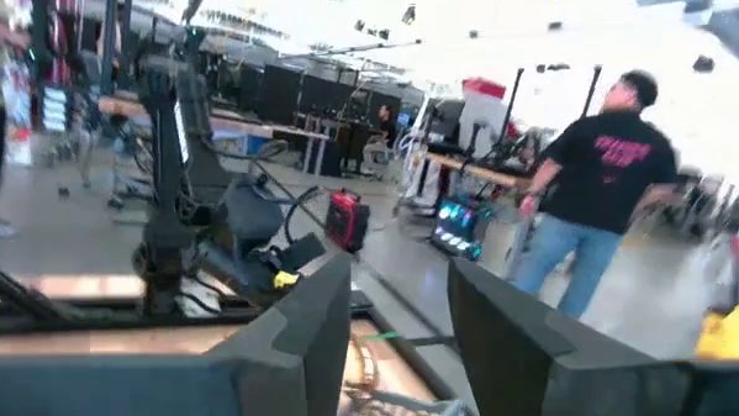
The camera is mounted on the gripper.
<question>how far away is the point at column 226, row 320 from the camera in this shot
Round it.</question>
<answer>0.6 m.</answer>
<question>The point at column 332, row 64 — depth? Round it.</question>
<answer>5.1 m.</answer>
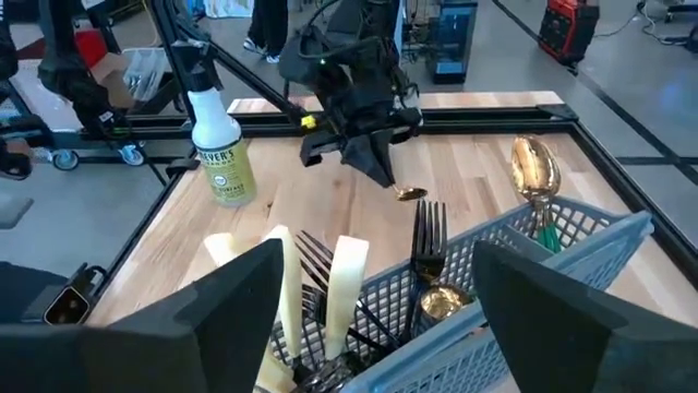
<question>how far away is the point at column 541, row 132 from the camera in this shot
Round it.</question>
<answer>0.7 m.</answer>
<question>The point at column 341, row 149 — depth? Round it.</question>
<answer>0.5 m.</answer>
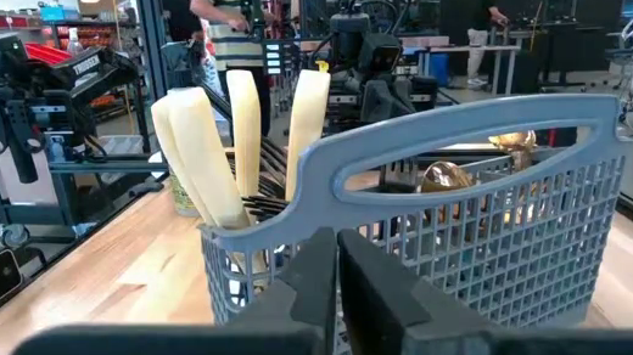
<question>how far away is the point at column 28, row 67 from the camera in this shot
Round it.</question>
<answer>0.7 m.</answer>
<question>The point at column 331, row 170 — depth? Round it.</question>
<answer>0.2 m.</answer>
